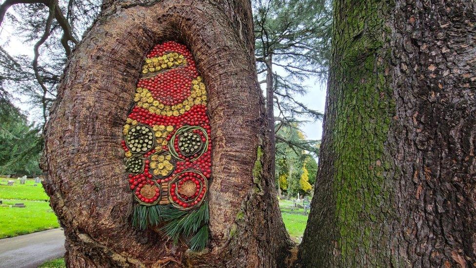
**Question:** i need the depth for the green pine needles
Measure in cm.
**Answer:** 97.6

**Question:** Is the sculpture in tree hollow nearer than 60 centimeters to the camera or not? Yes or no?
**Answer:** no

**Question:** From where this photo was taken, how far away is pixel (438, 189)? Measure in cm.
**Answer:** 76.9

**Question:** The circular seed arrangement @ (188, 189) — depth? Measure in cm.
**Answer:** 101.1

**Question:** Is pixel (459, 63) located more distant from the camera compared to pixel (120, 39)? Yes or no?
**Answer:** no

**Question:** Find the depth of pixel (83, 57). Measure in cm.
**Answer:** 98.0

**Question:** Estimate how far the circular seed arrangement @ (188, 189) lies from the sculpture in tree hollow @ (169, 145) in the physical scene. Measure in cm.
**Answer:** 17.7

